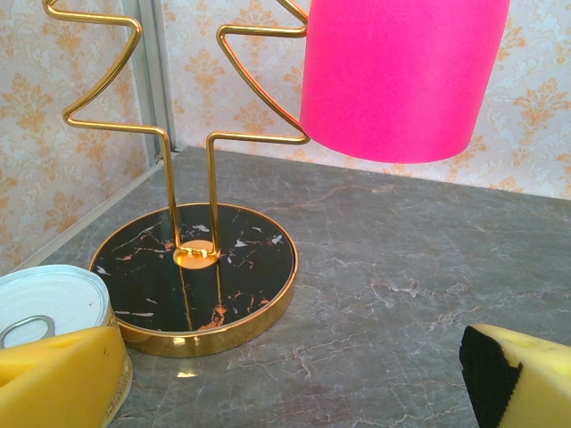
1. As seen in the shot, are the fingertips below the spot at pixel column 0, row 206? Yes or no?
yes
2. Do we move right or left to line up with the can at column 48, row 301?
left
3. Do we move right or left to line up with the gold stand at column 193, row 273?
left
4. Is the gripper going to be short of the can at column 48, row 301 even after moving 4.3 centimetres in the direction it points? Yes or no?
yes
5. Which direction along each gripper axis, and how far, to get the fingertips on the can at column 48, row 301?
11.7 centimetres to the left, 4.1 centimetres down, 6.5 centimetres forward
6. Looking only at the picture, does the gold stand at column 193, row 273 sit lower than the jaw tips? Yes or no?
no
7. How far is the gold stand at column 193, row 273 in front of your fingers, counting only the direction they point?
13.9 centimetres
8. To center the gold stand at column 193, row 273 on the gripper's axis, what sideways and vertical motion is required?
6.7 centimetres to the left, 7.6 centimetres down
